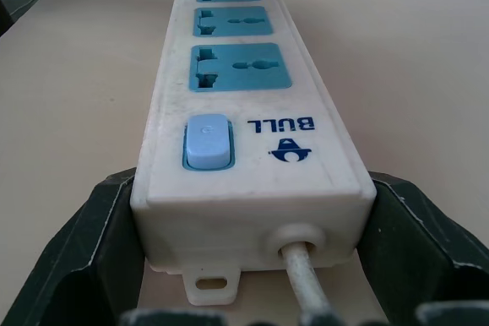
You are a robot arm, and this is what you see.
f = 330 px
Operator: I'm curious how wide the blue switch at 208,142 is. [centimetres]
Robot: Just about 1.0 cm.
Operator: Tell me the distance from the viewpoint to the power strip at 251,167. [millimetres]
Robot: I'd estimate 77 mm.
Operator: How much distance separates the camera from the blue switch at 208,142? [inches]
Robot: The camera is 3.1 in from the blue switch at 208,142.
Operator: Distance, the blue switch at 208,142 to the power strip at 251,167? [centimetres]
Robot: Just about 1.2 cm.
